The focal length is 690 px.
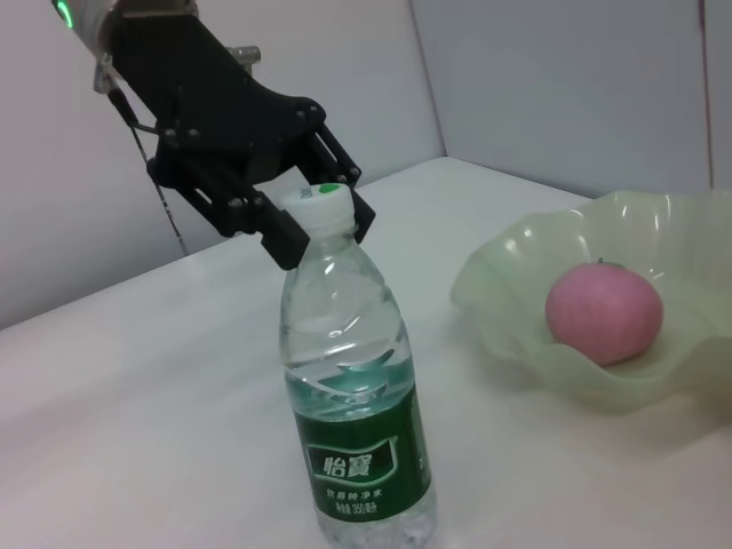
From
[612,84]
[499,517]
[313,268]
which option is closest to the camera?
[313,268]

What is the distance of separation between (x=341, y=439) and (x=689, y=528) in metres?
0.164

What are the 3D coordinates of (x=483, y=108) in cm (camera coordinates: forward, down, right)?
(78.2, -18.9, 12.3)

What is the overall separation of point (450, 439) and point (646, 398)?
11.2 cm

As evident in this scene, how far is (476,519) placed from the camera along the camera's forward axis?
35.2 cm

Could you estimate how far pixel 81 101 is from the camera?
763mm

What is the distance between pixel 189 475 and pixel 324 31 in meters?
0.562

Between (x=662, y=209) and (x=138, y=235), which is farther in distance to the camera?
(x=138, y=235)

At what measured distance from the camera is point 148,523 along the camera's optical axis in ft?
1.356

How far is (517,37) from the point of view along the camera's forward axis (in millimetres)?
673

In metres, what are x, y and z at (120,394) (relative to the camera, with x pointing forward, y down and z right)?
(0.560, 0.095, -0.203)

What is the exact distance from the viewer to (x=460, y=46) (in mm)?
771

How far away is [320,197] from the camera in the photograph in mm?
303

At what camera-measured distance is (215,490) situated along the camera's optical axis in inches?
16.69

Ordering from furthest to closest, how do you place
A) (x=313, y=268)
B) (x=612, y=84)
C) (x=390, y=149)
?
1. (x=390, y=149)
2. (x=612, y=84)
3. (x=313, y=268)

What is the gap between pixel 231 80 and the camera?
1.100 ft

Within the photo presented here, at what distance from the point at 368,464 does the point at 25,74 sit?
2.085ft

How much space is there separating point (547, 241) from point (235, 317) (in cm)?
28.7

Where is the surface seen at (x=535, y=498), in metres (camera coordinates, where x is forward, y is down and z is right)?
(0.355, 0.113, 0.082)

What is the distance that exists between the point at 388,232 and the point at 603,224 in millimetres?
258

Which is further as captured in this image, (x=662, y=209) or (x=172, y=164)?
(x=662, y=209)

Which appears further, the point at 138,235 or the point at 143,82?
the point at 138,235

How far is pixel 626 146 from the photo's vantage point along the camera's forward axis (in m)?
0.604
